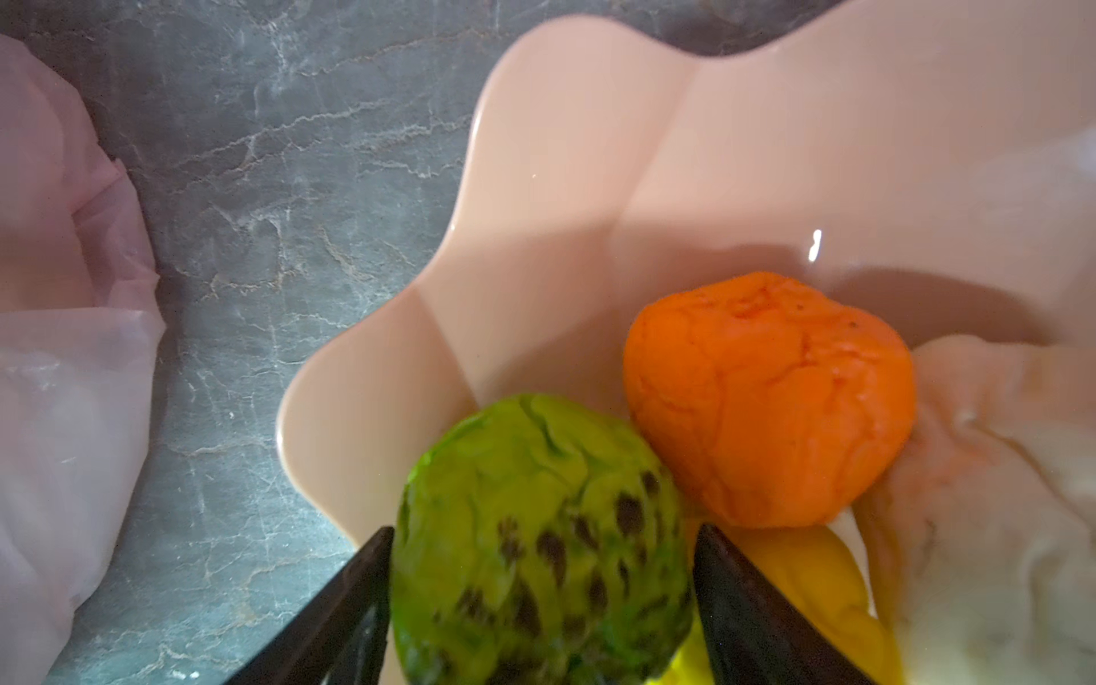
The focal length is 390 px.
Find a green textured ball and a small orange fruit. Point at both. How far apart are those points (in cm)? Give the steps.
Green textured ball: at (521, 474), depth: about 7.9 cm
Small orange fruit: at (768, 397), depth: about 8.7 cm
Gap in the image plane: about 5.7 cm
Depth gap = 8.7 - 7.9 = 0.8 cm
Total distance = sqrt(gap in the image plane^2 + depth gap^2) = sqrt(5.7^2 + 0.8^2) = 5.8 cm
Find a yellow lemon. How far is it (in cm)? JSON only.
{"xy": [831, 587], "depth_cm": 9.1}
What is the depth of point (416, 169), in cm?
15.6
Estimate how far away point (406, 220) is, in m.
0.158
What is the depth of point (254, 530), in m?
0.171
